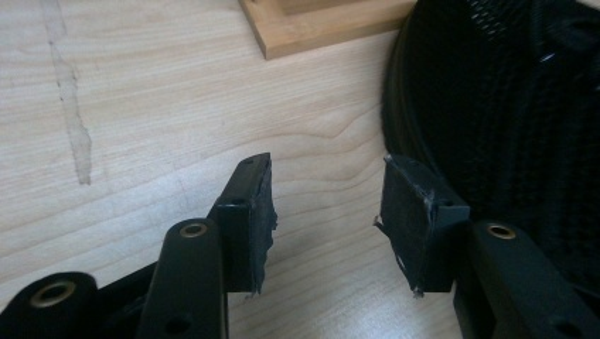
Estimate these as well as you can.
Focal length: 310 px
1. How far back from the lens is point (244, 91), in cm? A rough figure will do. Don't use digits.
seventeen centimetres
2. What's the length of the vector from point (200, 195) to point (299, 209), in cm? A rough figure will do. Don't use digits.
five centimetres
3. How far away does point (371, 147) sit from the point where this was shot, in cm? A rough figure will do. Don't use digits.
sixteen centimetres
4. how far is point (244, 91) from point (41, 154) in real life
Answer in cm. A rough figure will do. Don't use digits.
ten centimetres
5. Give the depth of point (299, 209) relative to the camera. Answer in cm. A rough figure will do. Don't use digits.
fifteen centimetres
